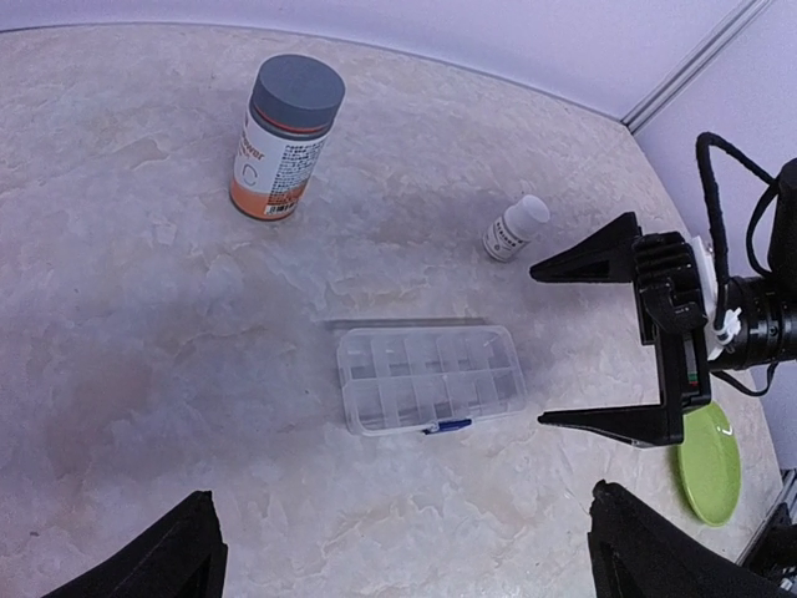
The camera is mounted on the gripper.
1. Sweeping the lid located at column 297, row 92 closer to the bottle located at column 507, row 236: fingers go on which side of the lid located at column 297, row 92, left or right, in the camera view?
left
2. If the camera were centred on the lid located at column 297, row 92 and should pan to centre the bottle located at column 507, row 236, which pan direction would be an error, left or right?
left
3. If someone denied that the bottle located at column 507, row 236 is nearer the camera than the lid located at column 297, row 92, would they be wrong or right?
right
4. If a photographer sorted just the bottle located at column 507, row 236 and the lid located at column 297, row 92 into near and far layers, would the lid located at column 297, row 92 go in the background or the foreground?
the foreground
